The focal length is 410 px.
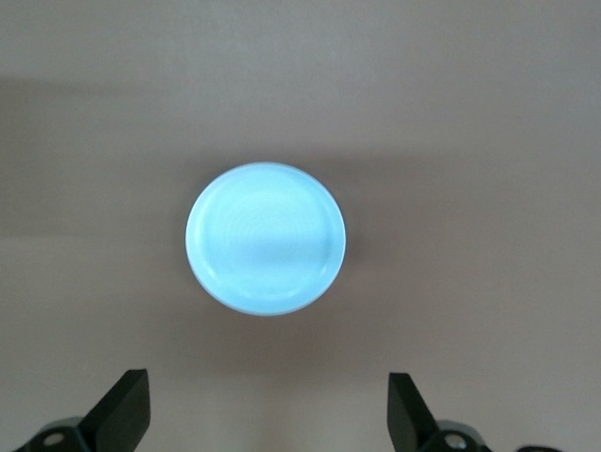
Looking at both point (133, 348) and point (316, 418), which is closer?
point (133, 348)

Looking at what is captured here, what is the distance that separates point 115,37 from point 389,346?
0.487 meters

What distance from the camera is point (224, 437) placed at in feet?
1.883

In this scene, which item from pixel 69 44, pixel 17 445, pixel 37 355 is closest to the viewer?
pixel 69 44

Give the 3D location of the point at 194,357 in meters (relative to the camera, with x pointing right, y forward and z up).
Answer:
(-0.140, 0.533, -0.174)

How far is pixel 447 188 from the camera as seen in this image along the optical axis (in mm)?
481

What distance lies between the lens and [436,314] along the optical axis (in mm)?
530

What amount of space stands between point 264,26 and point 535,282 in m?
0.452

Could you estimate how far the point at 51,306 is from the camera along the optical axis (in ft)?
1.651

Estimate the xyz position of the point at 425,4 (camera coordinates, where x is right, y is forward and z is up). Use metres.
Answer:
(0.130, 0.424, 0.229)

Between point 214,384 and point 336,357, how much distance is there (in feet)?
0.556

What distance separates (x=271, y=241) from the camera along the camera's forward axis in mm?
490

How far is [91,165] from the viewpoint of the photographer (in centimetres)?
45.6

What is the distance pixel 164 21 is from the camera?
0.417 m

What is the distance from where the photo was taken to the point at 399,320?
20.87 inches

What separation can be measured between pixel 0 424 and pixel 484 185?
0.712 metres

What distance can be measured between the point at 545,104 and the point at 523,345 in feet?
1.031

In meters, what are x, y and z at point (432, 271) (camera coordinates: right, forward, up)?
(0.166, 0.512, -0.057)

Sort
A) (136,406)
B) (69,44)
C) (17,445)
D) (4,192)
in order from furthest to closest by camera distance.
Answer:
1. (17,445)
2. (4,192)
3. (69,44)
4. (136,406)

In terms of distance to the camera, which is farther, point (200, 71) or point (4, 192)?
point (4, 192)

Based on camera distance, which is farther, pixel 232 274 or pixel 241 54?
pixel 232 274

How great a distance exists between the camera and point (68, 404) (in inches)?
21.47

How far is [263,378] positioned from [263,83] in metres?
0.376
